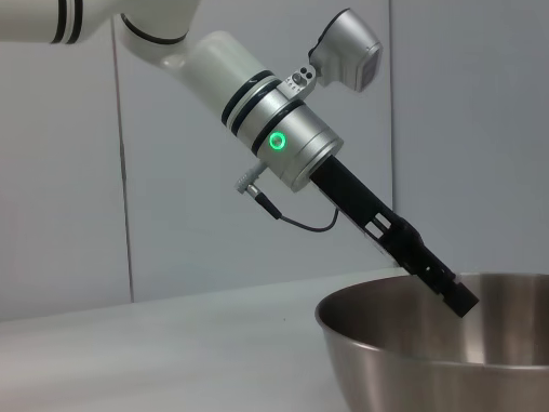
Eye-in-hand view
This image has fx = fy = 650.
[INFO] the bowl near x=450, y=369 z distance from camera: 36.2 cm.
[INFO] straight-line distance pixel x=389, y=199 to pixel x=449, y=16: 28.5 cm.
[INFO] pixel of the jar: No jar in view.
